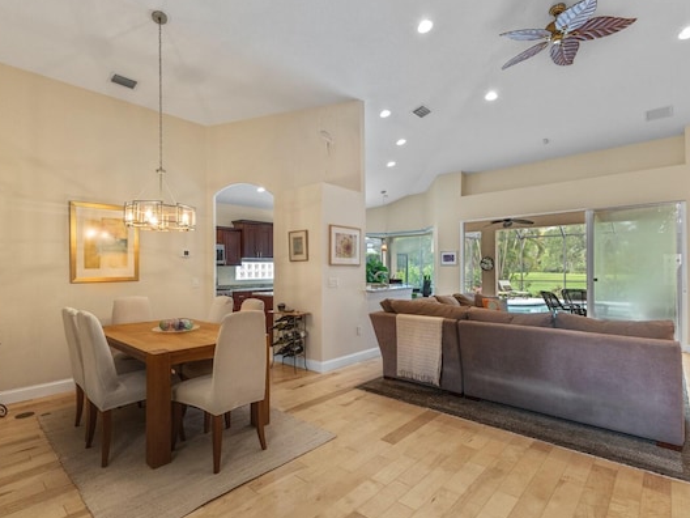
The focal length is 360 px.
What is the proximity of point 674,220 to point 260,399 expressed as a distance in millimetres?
6408

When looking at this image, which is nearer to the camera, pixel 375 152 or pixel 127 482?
pixel 127 482

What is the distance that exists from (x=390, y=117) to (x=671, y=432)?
4.49 metres

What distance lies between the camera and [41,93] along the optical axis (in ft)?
12.2

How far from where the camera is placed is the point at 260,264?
847 centimetres

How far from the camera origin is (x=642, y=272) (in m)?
5.79

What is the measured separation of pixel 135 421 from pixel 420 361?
2.68 m

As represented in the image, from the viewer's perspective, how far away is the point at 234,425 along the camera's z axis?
2.99 m

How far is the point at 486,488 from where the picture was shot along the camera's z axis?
85.3 inches

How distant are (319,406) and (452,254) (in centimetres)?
528

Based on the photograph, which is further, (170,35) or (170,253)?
(170,253)

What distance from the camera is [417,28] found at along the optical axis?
339 cm

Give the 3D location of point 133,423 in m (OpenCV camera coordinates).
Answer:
(-1.80, 1.40, 3.03)

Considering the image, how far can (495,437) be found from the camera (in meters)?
2.79

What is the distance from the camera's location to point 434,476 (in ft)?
7.49

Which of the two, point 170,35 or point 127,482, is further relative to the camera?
point 170,35

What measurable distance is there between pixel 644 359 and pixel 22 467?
4310mm

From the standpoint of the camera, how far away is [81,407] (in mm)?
2978

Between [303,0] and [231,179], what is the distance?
9.04 feet

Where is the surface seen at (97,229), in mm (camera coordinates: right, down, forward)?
(-2846, -337, 4073)

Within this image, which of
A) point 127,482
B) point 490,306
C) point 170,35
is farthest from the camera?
point 490,306

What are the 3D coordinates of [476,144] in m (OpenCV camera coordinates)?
(2.28, -1.99, 6.35)

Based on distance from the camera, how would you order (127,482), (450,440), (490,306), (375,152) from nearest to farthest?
1. (127,482)
2. (450,440)
3. (490,306)
4. (375,152)
